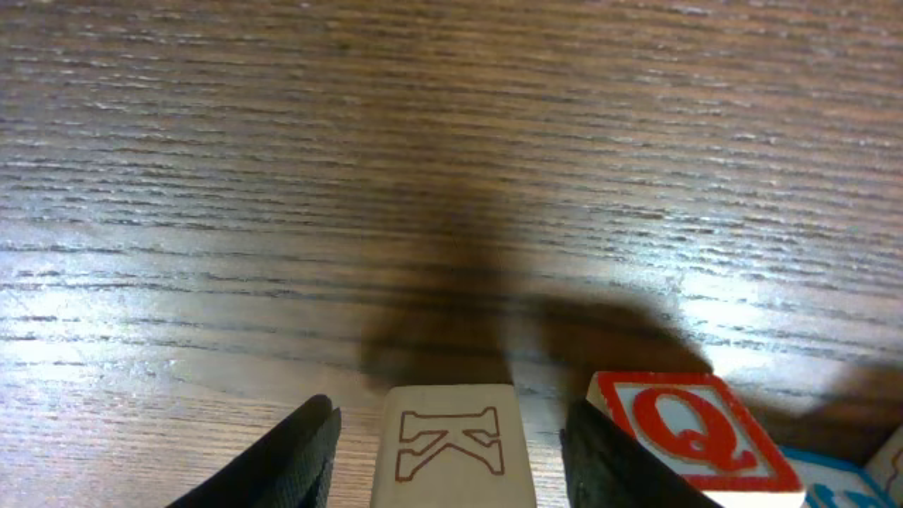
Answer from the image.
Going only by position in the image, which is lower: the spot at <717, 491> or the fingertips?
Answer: The spot at <717, 491>
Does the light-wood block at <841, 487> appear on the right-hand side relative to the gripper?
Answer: Yes
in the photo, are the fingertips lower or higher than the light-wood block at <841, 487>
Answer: Higher
